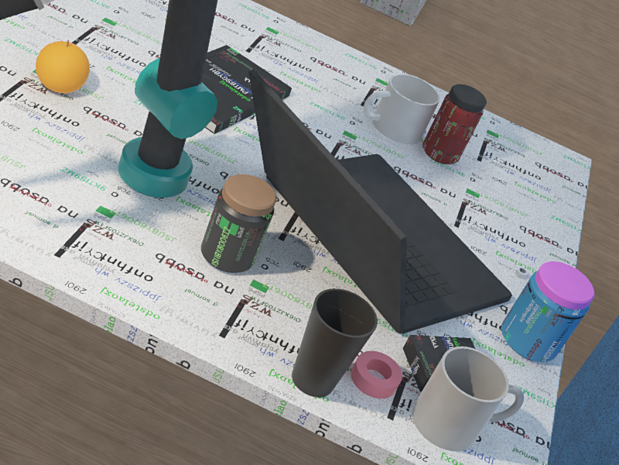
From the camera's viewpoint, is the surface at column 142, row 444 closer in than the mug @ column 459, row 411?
No.
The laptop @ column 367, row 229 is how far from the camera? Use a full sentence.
The depth of the laptop @ column 367, row 229 is 1.18 meters.
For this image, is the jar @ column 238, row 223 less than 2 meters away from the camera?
Yes.
